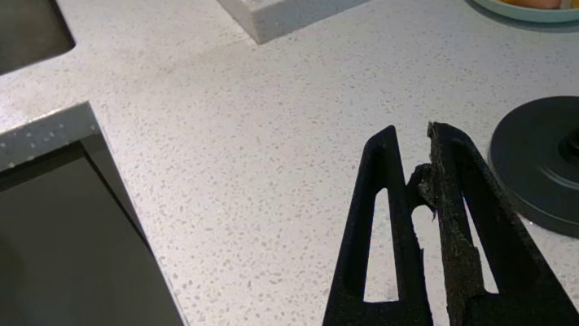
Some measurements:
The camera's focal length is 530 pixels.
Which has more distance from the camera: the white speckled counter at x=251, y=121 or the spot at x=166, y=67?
The spot at x=166, y=67
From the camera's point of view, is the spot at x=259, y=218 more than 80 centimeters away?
No
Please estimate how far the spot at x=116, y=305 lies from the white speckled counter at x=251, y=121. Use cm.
Roughly 39.6 centimeters
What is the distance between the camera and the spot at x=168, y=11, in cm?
Roughly 61.9 centimeters
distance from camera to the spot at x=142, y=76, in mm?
Roughly 539 millimeters
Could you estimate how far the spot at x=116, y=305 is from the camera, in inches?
Roughly 28.9 inches
